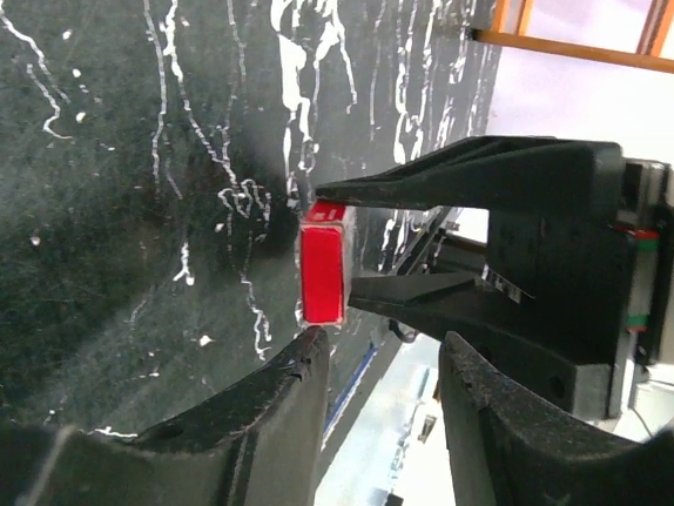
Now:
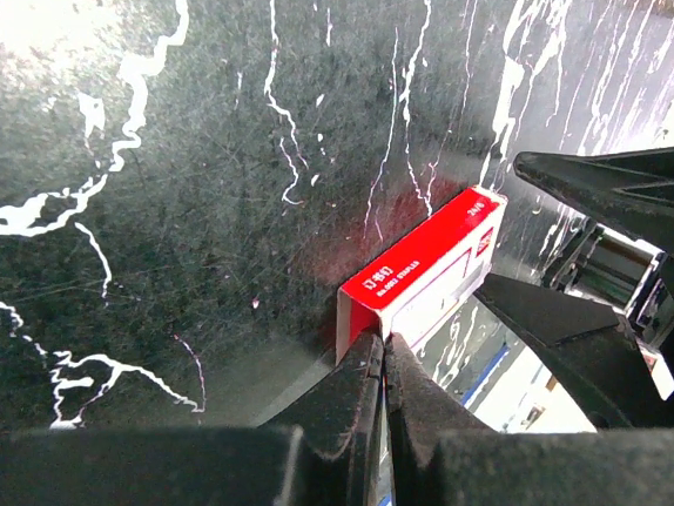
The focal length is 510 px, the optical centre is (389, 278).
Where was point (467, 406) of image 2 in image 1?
[341, 411]
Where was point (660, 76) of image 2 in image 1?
[465, 89]
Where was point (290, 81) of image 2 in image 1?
[26, 8]
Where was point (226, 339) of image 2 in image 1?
[4, 275]
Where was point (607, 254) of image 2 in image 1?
[453, 250]
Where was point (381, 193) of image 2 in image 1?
[166, 146]
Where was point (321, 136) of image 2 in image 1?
[77, 72]
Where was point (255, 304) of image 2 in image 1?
[35, 241]
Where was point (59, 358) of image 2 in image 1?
out of view
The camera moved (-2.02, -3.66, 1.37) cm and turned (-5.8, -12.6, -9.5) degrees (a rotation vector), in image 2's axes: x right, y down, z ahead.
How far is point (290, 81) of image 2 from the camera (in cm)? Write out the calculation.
Same point in image 1: (26, 8)
Lens distortion: too large to triangulate
Estimated depth: about 8.8 cm
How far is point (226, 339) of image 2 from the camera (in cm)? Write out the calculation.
Same point in image 1: (4, 275)
Lens distortion: too large to triangulate
Estimated depth: about 10.7 cm
